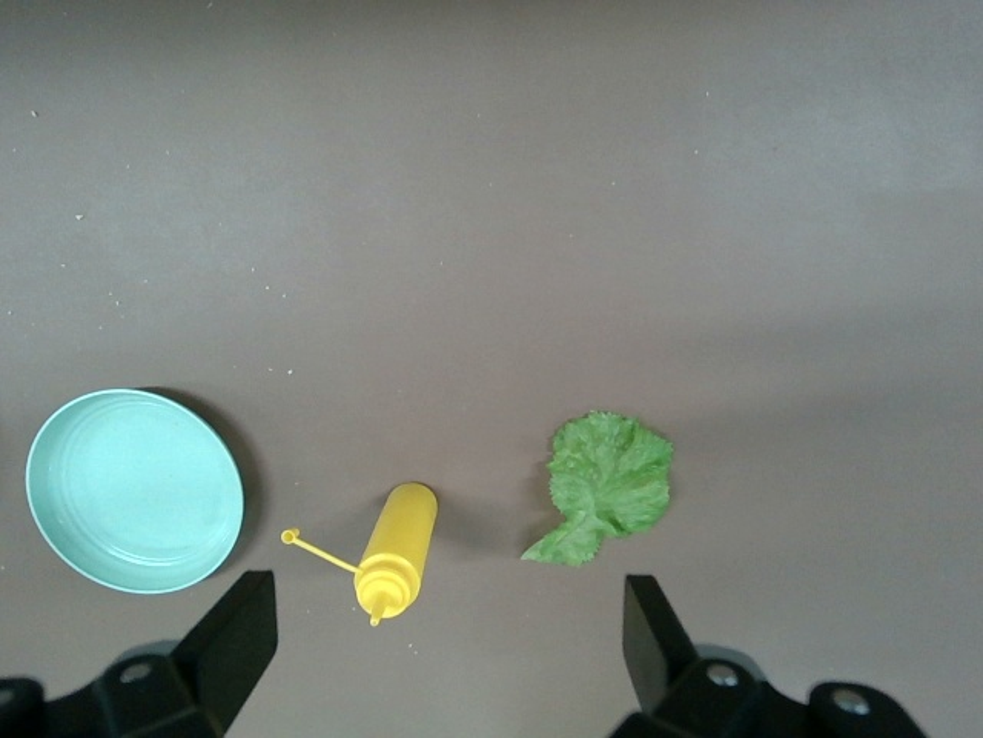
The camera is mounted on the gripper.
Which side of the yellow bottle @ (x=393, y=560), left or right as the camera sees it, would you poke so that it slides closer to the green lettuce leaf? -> left
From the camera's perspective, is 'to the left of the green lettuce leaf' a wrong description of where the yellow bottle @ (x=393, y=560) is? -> no
